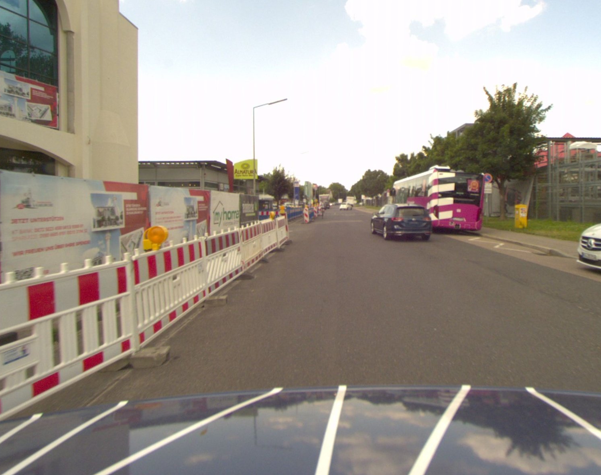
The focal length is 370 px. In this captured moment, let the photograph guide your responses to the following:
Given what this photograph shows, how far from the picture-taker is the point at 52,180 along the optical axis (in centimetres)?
1852

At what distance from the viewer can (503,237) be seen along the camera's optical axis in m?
15.8

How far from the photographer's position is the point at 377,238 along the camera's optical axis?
15893 mm

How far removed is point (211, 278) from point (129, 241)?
1.95 m

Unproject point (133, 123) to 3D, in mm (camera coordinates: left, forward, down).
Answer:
(9342, 21584, -6519)

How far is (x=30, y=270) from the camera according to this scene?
5.03 metres

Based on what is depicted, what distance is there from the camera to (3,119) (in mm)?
14605

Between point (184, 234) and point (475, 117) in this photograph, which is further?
point (475, 117)

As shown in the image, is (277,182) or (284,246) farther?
(277,182)

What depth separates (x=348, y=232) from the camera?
62.9 ft

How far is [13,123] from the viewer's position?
13489 mm

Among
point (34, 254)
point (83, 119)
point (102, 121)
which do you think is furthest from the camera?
point (102, 121)

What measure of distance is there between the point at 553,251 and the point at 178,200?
1170cm

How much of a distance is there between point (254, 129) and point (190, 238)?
17425 millimetres

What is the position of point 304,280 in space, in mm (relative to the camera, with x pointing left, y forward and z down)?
(-149, 8125, 921)

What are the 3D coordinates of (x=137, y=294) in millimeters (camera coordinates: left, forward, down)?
(1665, 4121, 572)

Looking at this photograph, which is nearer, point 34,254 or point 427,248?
point 34,254

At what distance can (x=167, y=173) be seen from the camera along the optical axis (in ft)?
103

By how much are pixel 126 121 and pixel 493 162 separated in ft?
73.7

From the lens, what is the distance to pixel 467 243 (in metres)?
13.9

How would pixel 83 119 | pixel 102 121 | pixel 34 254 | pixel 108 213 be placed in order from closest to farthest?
pixel 34 254 → pixel 108 213 → pixel 83 119 → pixel 102 121

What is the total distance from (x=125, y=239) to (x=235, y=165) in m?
25.2

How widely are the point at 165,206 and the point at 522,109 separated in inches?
893
